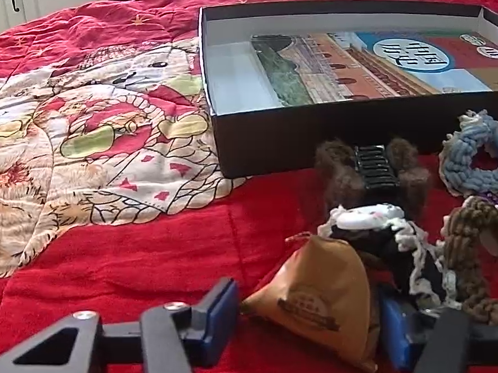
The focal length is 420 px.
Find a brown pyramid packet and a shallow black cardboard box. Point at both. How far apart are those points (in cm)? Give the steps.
Brown pyramid packet: pixel (317, 296), depth ≈ 12.9 cm
Shallow black cardboard box: pixel (261, 140), depth ≈ 21.8 cm
Offset in the image plane ≈ 6.4 cm
Depth offset = 21.8 − 12.9 = 8.9 cm
Straight-line distance = √(offset in the image plane² + depth offset²) = √(6.4² + 8.9²) = 11.0 cm
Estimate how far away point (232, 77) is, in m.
0.319
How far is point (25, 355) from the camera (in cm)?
7.1
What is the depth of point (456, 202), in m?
0.218
